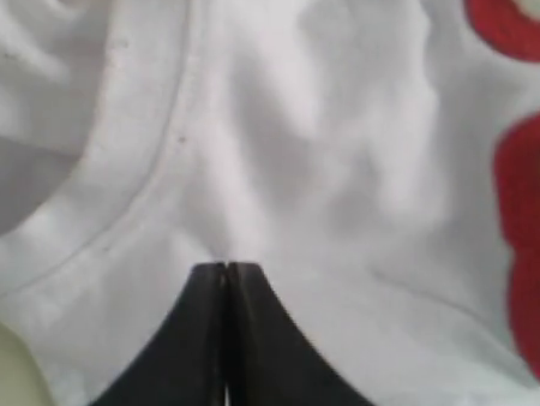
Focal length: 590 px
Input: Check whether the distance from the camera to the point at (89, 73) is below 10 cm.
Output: No.
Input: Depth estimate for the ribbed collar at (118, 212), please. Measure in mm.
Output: 196 mm.
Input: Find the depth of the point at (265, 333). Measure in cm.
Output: 9.0 cm.
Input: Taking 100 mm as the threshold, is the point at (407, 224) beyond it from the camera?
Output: Yes.
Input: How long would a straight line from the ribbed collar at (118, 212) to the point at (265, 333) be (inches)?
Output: 4.7 in.
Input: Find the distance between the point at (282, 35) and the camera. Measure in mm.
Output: 196 mm.
